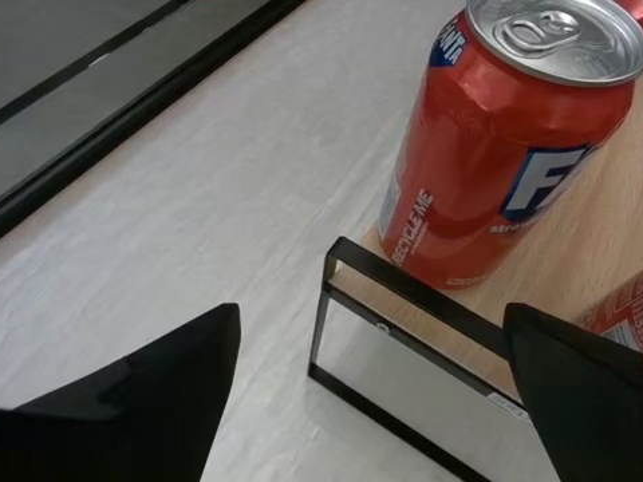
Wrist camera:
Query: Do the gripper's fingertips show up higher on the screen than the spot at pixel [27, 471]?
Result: yes
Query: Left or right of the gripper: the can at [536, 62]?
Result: right
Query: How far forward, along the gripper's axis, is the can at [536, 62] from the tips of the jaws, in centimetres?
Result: 3.2 centimetres
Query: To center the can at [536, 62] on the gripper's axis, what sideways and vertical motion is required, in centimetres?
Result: right by 4.7 centimetres, up by 6.2 centimetres
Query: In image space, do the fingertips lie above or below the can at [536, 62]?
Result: below
